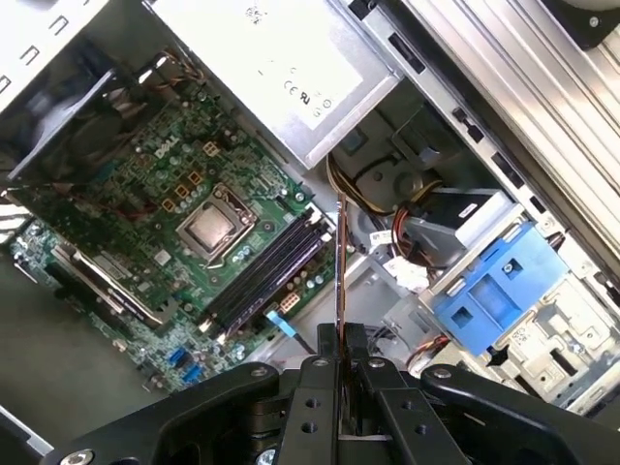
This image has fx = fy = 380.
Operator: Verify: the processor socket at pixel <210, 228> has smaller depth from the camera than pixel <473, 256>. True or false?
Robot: False.
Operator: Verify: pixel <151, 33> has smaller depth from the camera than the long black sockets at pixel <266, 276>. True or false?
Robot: True.
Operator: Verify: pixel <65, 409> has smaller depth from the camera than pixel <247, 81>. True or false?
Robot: False.
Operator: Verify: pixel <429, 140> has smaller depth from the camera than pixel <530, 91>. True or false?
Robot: True.
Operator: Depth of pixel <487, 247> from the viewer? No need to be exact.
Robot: About 24 cm.
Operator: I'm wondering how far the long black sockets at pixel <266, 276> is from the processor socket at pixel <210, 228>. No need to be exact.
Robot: About 7 cm.
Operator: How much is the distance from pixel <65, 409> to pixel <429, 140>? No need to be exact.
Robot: About 33 cm.
